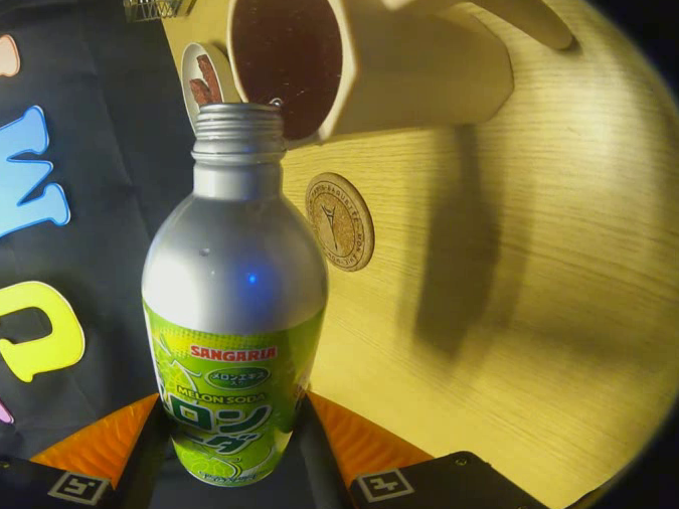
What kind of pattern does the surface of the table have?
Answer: Wood grain
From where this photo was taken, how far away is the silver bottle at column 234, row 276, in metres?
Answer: 0.080 meters
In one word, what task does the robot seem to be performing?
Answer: Pouring
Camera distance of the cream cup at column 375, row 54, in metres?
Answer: 0.067 meters
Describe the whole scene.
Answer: A gripper with orange fingers holds an open silver bottle with a green melon soda label, its mouth close to a cream pitcher-like container with dark contents. They are above a light wood-grain table with a round cork coaster and a small white dish of reddish-brown pieces. To the left is a black surface with colorful letter shapes, including blue and yellow ones.
